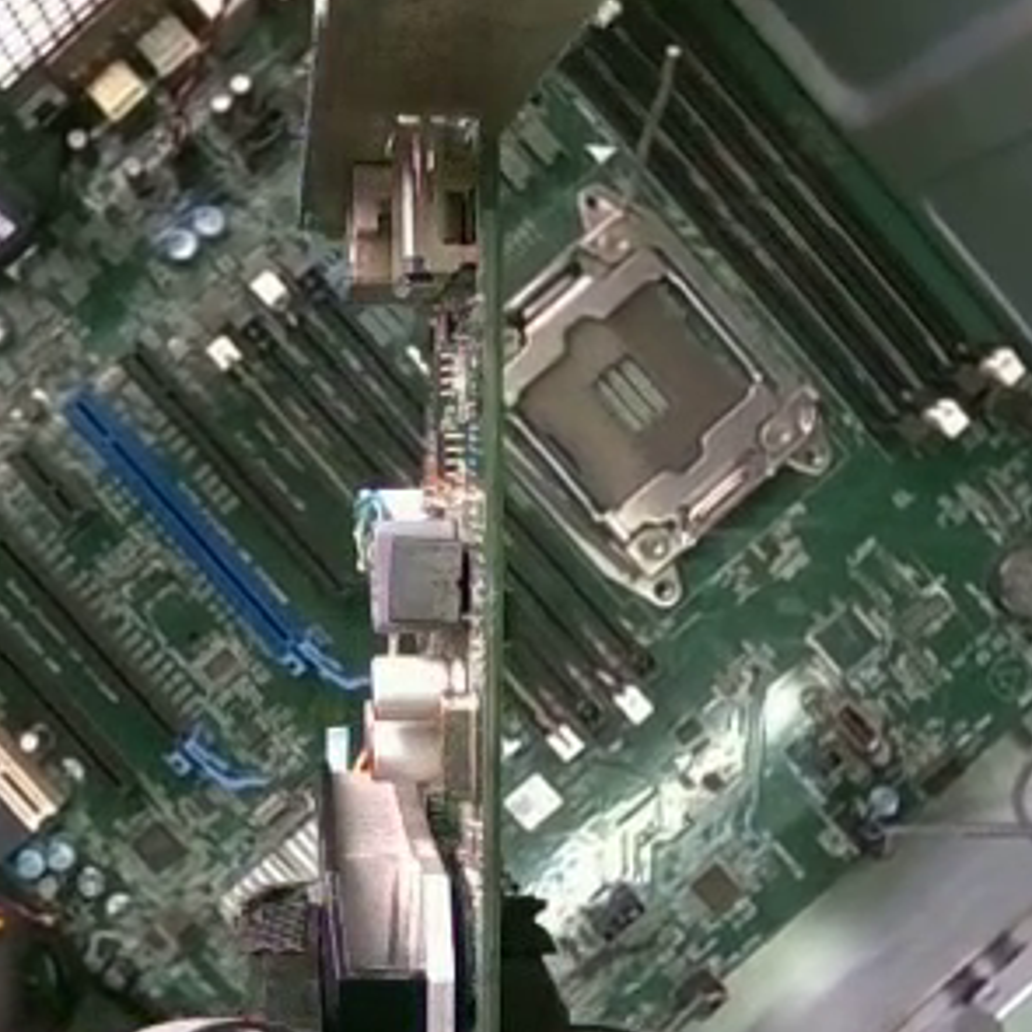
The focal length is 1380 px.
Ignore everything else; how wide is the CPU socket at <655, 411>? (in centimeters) roughly 8.3 cm
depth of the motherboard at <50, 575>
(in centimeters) roughly 37.8 cm
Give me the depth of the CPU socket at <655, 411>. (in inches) roughly 15.0 in
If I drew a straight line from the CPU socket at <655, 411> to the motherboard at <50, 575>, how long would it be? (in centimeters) roughly 17.3 cm
